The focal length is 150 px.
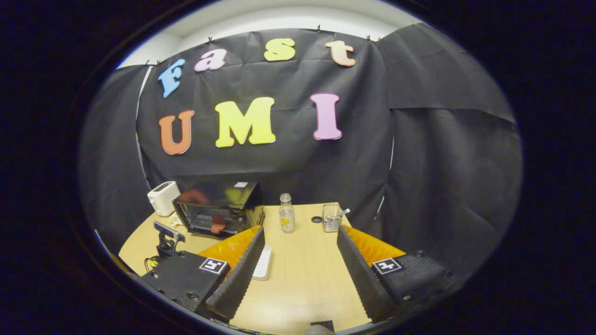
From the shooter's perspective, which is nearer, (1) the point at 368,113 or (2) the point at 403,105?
(2) the point at 403,105

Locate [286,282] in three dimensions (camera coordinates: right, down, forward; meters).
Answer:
(-0.035, 0.370, 0.326)

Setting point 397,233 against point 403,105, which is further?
point 397,233

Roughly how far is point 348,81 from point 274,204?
96.0 centimetres

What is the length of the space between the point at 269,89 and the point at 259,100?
97 millimetres

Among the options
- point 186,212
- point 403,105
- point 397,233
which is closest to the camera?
point 186,212

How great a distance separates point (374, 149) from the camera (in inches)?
32.39

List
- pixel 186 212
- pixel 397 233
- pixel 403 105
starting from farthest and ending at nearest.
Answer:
1. pixel 397 233
2. pixel 403 105
3. pixel 186 212

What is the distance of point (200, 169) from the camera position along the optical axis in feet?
2.637

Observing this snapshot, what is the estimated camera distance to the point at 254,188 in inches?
23.72

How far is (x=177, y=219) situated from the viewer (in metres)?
0.577

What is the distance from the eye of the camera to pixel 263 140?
79.9 centimetres

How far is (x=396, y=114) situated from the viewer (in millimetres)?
677

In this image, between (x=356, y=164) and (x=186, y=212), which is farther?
(x=356, y=164)

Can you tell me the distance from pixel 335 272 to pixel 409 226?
0.587m

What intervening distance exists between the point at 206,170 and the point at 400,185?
1190 mm

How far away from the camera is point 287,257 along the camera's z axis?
0.430m

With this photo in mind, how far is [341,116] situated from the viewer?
0.763m

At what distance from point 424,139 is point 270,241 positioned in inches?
33.91

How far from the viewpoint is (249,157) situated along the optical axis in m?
0.817

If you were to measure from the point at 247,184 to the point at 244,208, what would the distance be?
7.79 inches

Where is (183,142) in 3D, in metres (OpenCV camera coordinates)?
(-0.747, -0.216, 0.744)

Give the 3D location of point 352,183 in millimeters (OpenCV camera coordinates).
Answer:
(339, 83, 893)
